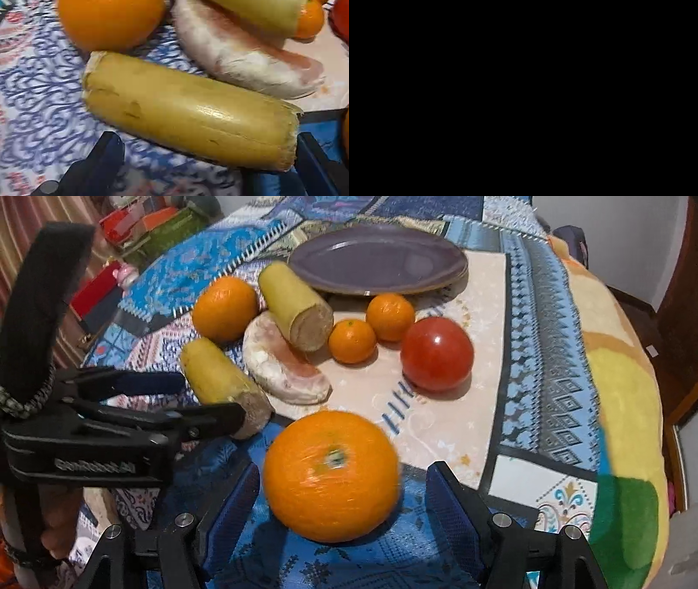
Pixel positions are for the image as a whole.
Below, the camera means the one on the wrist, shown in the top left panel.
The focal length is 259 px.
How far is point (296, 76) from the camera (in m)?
0.141
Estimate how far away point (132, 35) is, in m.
0.134
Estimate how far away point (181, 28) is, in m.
0.148
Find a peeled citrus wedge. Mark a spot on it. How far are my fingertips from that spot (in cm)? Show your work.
Where the fingertips would meet: pixel (207, 133), depth ≈ 13.1 cm
Peeled citrus wedge: pixel (240, 56), depth ≈ 13.7 cm
Forward = object depth - fingertip depth = 13.7 - 13.1 = 0.6 cm
Right of the fingertips ≈ 1.8 cm
Down from the fingertips ≈ -4.0 cm
Total distance = √(forward² + right² + down²) = √(0.6² + 1.8² + (-4.0)²) = 4.4 cm
